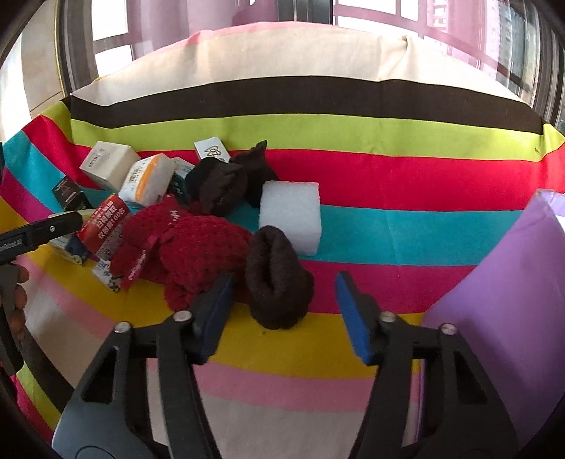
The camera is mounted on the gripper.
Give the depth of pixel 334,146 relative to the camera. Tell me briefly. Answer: 8.8 in or so.
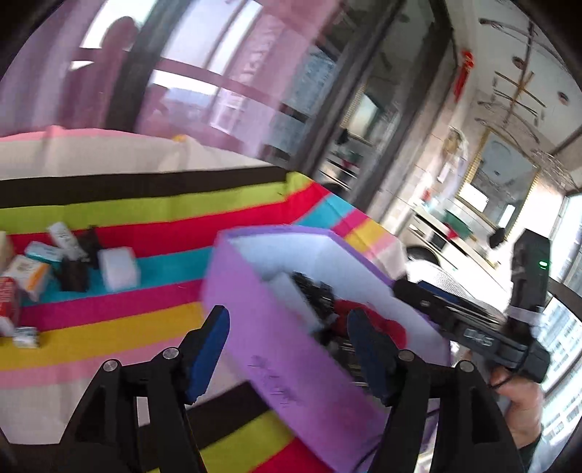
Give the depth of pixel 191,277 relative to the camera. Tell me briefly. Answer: 12.3 in or so.
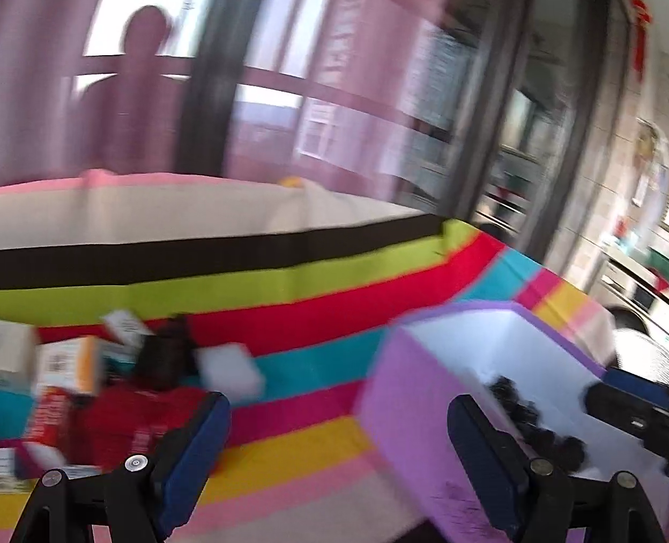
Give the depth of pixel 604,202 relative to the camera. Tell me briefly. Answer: 44.4 in or so.
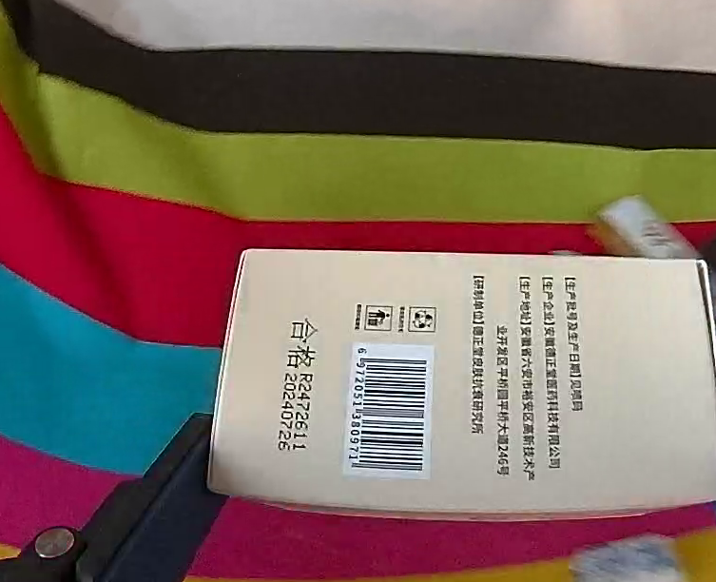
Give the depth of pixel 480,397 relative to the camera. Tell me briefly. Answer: 3.9 in or so.
